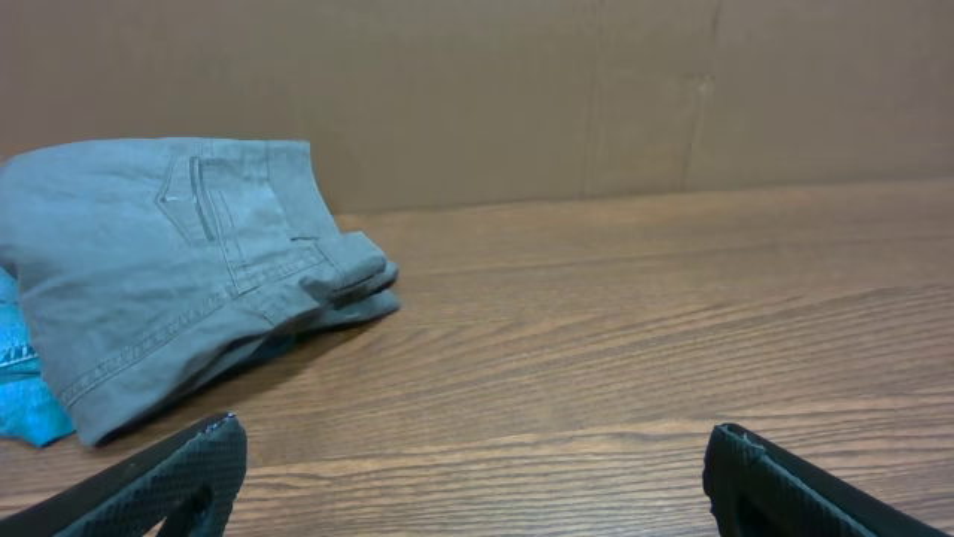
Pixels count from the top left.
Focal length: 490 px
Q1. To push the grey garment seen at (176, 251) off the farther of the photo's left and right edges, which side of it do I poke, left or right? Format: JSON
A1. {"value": "left"}

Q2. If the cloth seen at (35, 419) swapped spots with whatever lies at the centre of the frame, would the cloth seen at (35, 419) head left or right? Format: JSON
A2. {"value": "right"}

